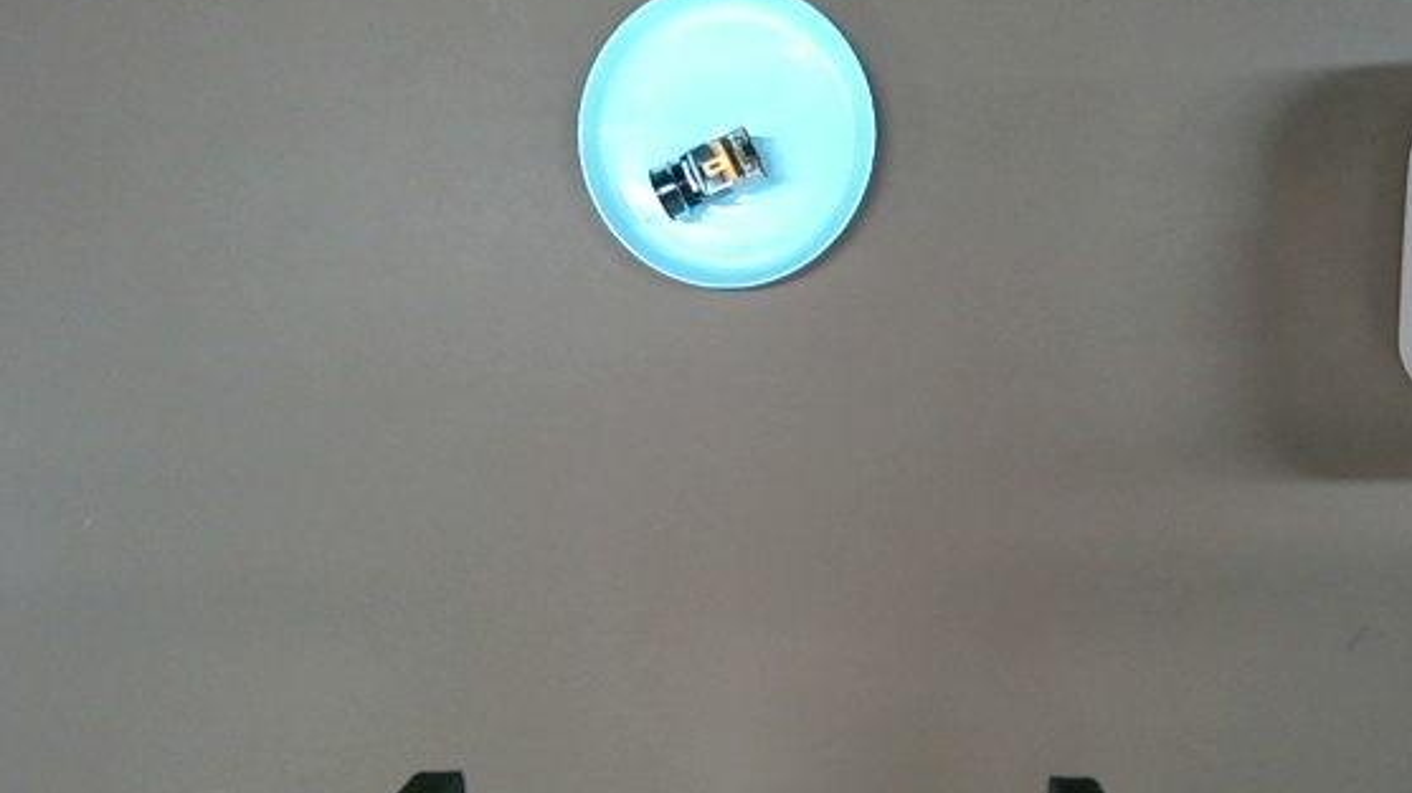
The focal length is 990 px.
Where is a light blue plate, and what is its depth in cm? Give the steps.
Position in the image: (718, 57)
Edge pixels: (579, 134), (875, 134)
Apparent size = 875 - 579 = 296 px
True size ≈ 18.4 cm
Distance from the camera = focal length × true size / apparent size = 990 × 18.4 / 296 = 61.5 cm
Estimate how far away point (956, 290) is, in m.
0.631
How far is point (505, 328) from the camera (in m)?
0.650
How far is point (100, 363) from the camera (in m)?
0.668
